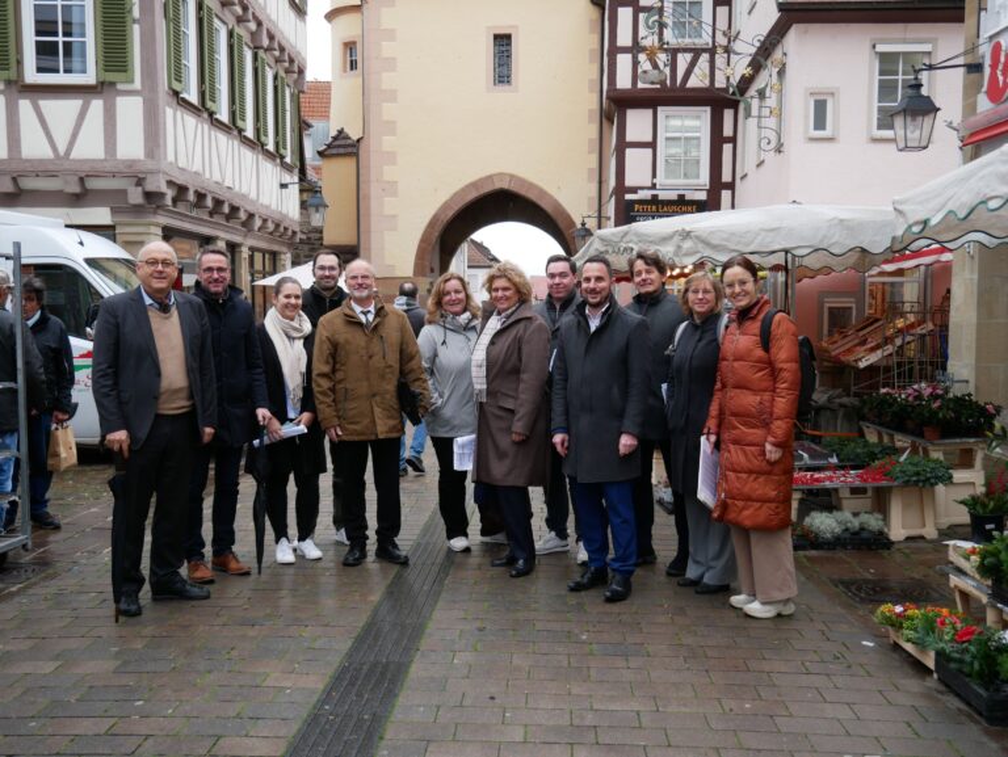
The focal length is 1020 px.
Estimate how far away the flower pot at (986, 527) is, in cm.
601.2
